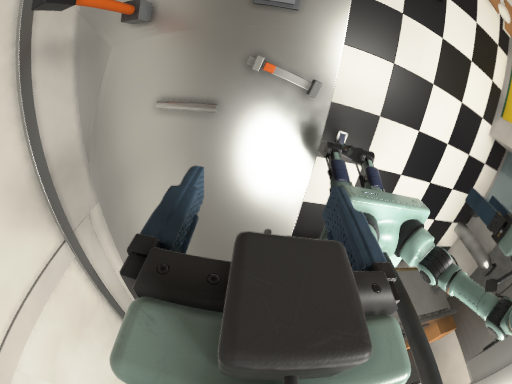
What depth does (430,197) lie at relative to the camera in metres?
1.586

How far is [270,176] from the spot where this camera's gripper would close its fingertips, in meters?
0.365

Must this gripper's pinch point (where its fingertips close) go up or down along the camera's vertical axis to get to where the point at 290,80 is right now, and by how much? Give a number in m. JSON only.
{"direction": "up", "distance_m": 0.225}

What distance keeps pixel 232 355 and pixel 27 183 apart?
2.143 ft

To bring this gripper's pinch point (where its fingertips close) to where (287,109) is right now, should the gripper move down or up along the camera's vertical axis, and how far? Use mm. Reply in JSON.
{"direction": "up", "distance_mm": 176}

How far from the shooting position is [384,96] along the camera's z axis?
46.11 inches

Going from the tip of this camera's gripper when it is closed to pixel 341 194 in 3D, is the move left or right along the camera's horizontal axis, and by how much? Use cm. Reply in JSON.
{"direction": "right", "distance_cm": 5.2}

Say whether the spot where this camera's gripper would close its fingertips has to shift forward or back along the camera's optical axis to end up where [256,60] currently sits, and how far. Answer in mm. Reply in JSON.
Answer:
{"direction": "forward", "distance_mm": 196}

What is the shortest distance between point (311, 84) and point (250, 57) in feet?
0.440

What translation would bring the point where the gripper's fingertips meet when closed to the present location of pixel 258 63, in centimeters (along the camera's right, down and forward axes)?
(-0.4, -24.6, 19.9)

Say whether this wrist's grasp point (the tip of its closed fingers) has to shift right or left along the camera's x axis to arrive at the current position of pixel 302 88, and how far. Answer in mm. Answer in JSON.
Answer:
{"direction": "right", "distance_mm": 88}

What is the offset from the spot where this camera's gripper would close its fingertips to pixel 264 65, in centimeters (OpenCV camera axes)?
(0.8, -24.8, 20.9)

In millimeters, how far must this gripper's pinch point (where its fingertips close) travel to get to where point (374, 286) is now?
104

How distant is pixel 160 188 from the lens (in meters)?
0.555

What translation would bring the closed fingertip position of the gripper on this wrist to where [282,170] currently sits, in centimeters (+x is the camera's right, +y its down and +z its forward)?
(5.5, -5.2, 35.1)

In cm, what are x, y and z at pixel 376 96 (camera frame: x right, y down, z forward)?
(81.3, -64.4, 118.0)

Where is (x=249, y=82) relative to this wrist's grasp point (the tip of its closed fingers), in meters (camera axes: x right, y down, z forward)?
(-0.022, -0.226, 0.242)

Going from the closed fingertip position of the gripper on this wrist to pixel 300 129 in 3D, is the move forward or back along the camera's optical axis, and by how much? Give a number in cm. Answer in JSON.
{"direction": "forward", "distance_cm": 29.3}

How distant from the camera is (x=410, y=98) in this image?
114.6 cm
